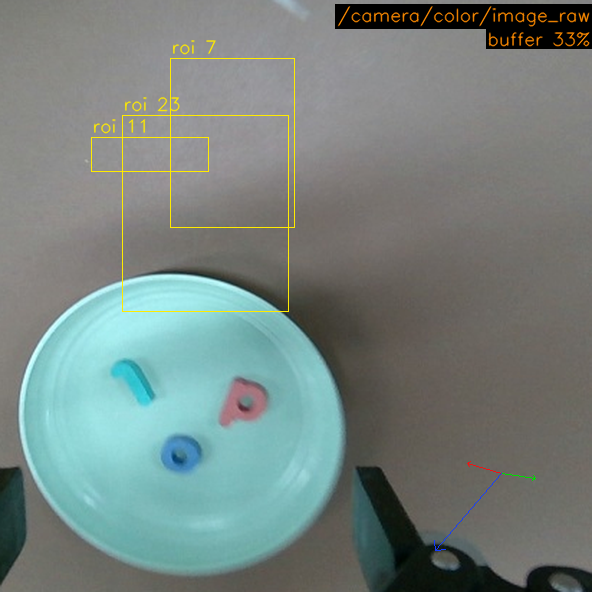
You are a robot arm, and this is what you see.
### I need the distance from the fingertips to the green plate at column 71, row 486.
Approximately 0.227 meters

